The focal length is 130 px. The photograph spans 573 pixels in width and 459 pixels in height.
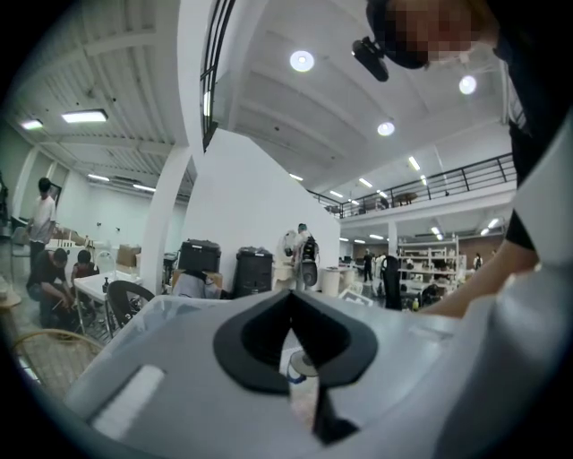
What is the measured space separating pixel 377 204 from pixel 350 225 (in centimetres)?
146.4

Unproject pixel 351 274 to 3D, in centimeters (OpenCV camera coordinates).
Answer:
(179.6, 147.4, 346.3)

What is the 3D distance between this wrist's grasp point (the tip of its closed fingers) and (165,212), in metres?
2.015

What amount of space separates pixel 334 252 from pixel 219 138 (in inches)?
168.43

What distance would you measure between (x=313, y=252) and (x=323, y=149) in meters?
5.759

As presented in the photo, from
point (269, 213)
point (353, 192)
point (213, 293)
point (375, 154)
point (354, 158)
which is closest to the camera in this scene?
point (213, 293)

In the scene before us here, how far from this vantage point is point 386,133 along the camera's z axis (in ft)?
10.592

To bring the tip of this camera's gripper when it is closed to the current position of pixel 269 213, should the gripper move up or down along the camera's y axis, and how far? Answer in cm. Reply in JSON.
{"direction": "up", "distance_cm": 25.3}

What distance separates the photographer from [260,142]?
242.21 inches

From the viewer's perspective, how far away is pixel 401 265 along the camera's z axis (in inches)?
144.03

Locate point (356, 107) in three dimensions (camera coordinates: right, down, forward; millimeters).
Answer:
(2558, -4301, 3749)

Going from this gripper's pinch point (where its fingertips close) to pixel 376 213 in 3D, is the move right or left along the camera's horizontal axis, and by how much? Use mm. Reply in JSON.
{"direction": "right", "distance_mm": 3328}

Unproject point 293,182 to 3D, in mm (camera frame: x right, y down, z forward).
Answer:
(138, -1055, 3426)

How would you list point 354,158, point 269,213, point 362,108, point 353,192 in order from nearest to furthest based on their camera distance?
point 269,213
point 362,108
point 354,158
point 353,192

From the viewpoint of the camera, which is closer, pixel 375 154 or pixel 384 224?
pixel 384 224

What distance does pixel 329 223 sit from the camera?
3.891 metres

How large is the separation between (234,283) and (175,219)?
409.6cm

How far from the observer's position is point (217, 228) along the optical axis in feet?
7.797

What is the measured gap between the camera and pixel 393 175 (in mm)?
6463

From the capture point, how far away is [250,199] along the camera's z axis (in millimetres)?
2778

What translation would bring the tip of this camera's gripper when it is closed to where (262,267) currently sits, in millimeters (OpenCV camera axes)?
(-395, 637, 1881)

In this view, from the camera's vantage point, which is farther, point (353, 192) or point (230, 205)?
point (353, 192)

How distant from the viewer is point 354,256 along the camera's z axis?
951.2cm

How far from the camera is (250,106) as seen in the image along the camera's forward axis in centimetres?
425.2

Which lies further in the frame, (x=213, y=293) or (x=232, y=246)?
(x=232, y=246)

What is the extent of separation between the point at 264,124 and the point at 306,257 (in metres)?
5.799

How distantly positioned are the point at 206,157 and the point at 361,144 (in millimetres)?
6454
